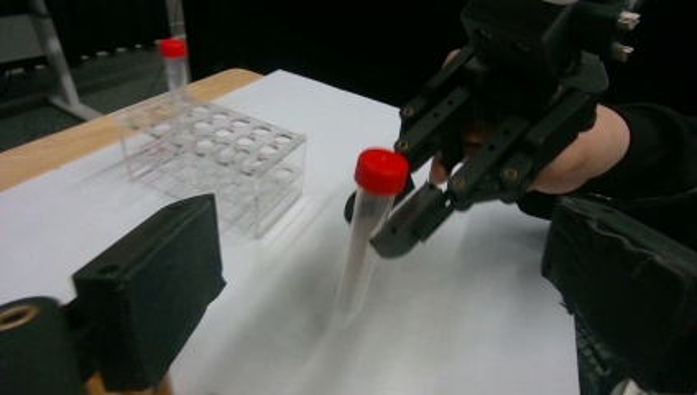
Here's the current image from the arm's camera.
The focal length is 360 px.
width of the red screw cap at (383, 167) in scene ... 1.9 centimeters
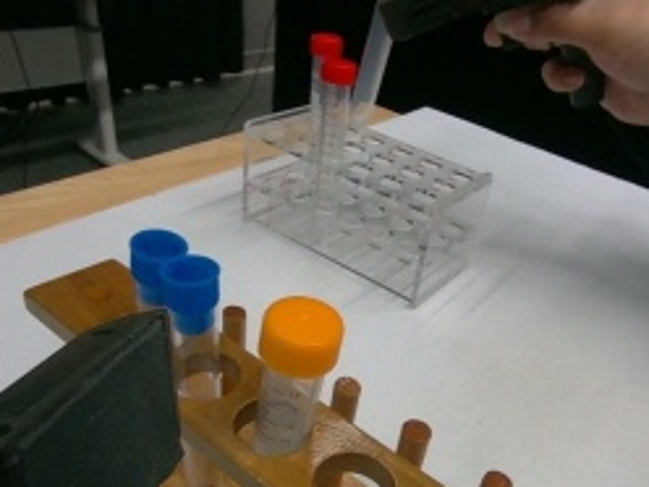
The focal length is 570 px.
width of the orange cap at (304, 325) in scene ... 2.0 centimeters
